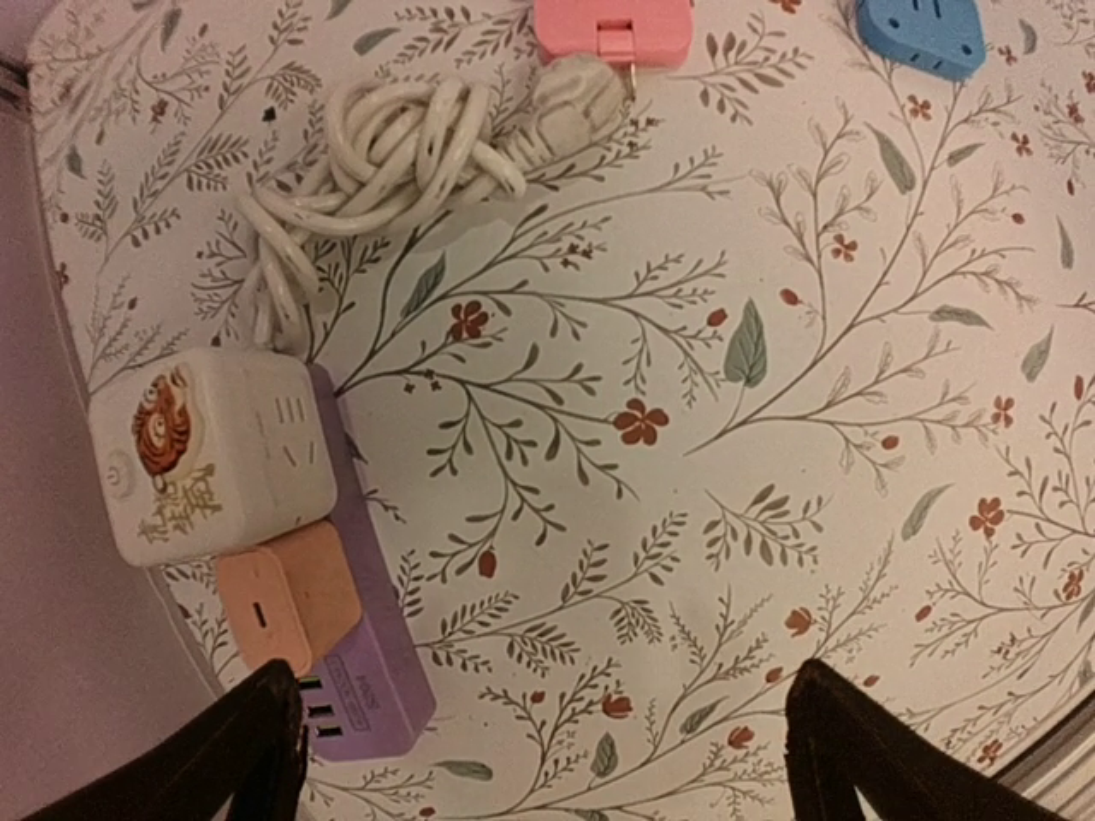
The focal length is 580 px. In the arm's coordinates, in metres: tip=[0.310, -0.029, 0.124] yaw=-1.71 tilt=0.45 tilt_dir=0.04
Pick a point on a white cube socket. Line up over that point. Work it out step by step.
White cube socket: pixel (211, 452)
Spot straight below the gripper: (572, 542)
Error right in the picture ≈ -0.090 m
Error up in the picture ≈ 0.039 m
Picture right, in the arm's axes = (cos(yaw), sin(yaw)) = (cos(-1.71), sin(-1.71)) = (-0.139, -0.990)
Picture up, in the arm's axes = (-sin(yaw), cos(yaw)) = (0.990, -0.139)
Move = error right × picture right + error up × picture up = -0.090 × (-0.139, -0.990) + 0.039 × (0.990, -0.139) = (0.051, 0.084) m
Goal = tip + move = (0.310, -0.029) + (0.051, 0.084) = (0.361, 0.055) m
Distance to move = √(0.051² + 0.084²) = 0.098 m
Lined up to begin with (within 0.02 m)? 0.098 ≥ 0.02, so no
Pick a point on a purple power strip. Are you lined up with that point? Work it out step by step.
Purple power strip: pixel (366, 696)
Spot straight below the gripper: (572, 542)
Error right in the picture ≈ -0.074 m
Error up in the picture ≈ -0.057 m
Picture right, in the arm's axes = (cos(yaw), sin(yaw)) = (cos(-1.71), sin(-1.71)) = (-0.139, -0.990)
Picture up, in the arm's axes = (-sin(yaw), cos(yaw)) = (0.990, -0.139)
Move = error right × picture right + error up × picture up = -0.074 × (-0.139, -0.990) + (-0.057) × (0.990, -0.139) = (-0.046, 0.081) m
Goal = tip + move = (0.310, -0.029) + (-0.046, 0.081) = (0.264, 0.052) m
Distance to move = √((-0.046)² + 0.081²) = 0.093 m
Lined up (within 0.02 m)? 0.093 ≥ 0.02, so no
